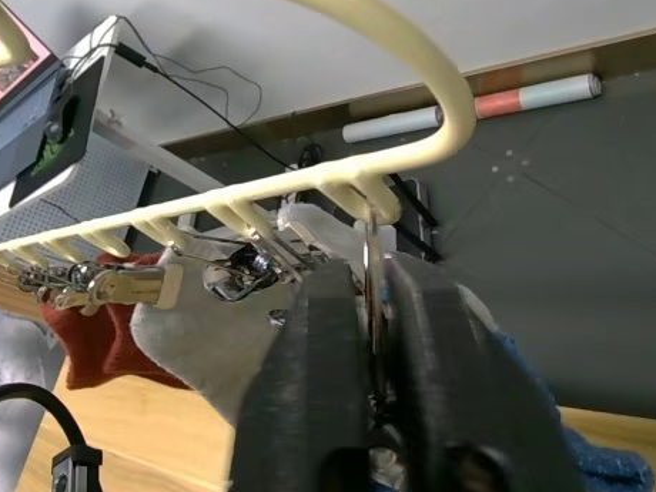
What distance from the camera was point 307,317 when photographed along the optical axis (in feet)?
0.246

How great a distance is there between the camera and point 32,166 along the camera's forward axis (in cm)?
109.6

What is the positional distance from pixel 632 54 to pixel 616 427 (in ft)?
3.135

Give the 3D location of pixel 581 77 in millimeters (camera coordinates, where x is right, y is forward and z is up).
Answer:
(501, 1087, 333)

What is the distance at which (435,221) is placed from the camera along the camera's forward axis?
1.196 metres

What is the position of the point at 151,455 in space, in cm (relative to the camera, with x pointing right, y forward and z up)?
(-15.9, 50.9, -18.8)

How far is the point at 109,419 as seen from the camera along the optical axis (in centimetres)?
57.2

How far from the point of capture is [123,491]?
51.5 centimetres

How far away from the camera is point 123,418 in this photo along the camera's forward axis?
55.7 centimetres

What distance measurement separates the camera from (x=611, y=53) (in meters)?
1.037

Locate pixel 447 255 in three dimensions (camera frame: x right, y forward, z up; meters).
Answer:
(0.247, 1.170, -0.020)

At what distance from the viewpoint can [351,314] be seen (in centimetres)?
7.5

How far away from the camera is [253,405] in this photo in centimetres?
6.8
